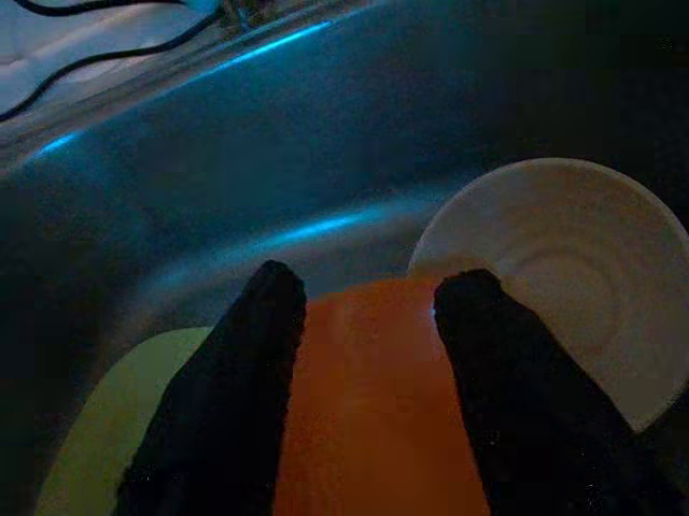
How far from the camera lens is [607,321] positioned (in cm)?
22.3

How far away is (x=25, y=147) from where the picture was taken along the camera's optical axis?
1.084 ft

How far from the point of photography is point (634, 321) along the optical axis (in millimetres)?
213

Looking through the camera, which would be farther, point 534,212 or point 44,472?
point 44,472

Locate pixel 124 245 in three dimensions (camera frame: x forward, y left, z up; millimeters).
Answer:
(367, 188, 5)

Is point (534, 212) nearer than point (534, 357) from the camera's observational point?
No

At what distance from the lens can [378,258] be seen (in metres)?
0.339

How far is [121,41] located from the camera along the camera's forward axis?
0.356 meters

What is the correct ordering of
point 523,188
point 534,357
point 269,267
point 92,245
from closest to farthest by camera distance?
1. point 534,357
2. point 269,267
3. point 523,188
4. point 92,245

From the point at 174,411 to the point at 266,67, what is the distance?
0.278 meters

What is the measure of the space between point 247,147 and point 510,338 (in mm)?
289

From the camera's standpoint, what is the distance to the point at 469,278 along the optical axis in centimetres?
9.5

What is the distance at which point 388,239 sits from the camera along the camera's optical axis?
13.56 inches

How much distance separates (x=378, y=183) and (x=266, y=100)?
105mm

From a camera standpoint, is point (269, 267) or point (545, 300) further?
point (545, 300)

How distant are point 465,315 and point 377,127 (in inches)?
9.86

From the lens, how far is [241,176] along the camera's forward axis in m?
0.343

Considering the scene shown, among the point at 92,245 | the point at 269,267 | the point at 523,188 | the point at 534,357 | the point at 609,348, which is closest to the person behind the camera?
the point at 534,357

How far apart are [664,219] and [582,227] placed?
0.039 metres

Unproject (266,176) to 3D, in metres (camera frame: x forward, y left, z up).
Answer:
(0.344, 0.062, 0.060)

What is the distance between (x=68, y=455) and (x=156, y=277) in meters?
0.149

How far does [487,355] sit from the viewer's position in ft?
0.248

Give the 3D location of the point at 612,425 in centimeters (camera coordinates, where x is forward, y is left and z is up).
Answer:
(5.9, -3.7, -2.4)
